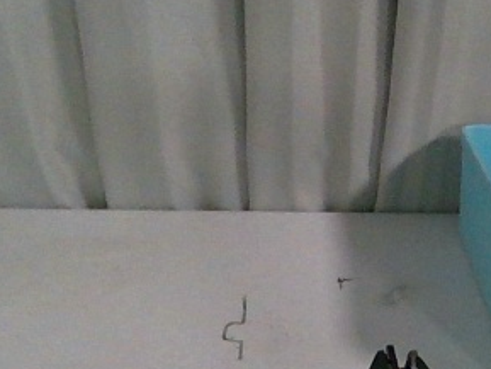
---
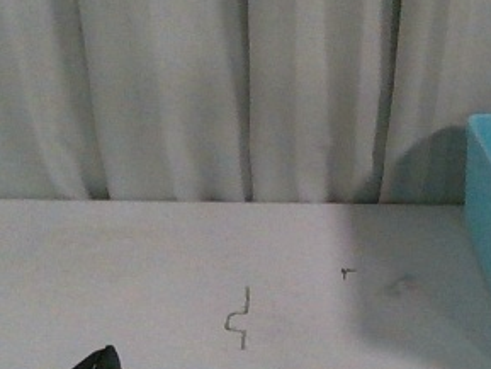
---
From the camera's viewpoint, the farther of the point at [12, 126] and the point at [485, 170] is the point at [12, 126].
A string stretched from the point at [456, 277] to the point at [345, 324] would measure 4.2 inches.
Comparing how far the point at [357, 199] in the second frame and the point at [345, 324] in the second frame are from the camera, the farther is the point at [357, 199] in the second frame.
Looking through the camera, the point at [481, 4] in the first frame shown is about 20.3 inches away.
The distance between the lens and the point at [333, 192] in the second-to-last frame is 25.1 inches.
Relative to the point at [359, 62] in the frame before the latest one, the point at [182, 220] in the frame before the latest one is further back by 3.5 inches.
